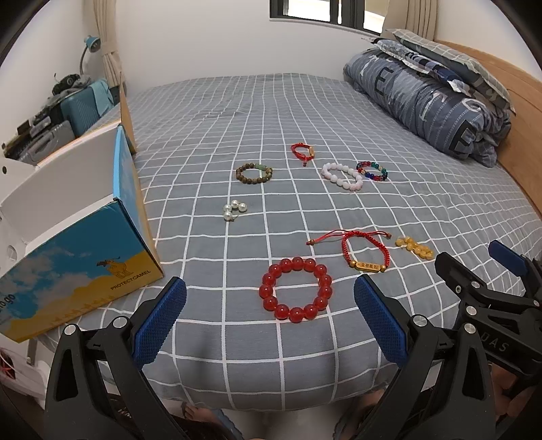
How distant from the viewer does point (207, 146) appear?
17.05 inches

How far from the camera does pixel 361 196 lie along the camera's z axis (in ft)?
1.01

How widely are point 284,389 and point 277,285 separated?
0.340 ft

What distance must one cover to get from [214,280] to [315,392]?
0.486ft

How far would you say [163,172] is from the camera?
1.148ft

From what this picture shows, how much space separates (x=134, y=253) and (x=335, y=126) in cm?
61.0

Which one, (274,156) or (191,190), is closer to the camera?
(191,190)

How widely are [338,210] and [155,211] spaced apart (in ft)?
0.88

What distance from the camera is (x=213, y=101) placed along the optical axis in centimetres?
77.2

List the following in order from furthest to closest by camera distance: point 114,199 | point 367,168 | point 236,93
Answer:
point 236,93, point 367,168, point 114,199

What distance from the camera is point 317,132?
51.5cm

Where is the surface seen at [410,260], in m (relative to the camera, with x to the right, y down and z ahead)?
(0.181, 0.048, 0.220)

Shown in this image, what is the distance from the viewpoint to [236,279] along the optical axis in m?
0.20

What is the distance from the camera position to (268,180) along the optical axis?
327 millimetres

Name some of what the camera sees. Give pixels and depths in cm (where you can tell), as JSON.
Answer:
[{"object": "blue-and-yellow cardboard box", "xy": [81, 264]}, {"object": "large red bead bracelet", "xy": [296, 289]}, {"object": "grey bedsheet", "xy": [237, 111], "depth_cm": 65.2}]

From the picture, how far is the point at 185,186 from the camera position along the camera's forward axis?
31.7cm

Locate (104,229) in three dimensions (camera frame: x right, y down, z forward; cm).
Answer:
(-13.5, 0.6, 13.1)

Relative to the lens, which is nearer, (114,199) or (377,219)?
(114,199)
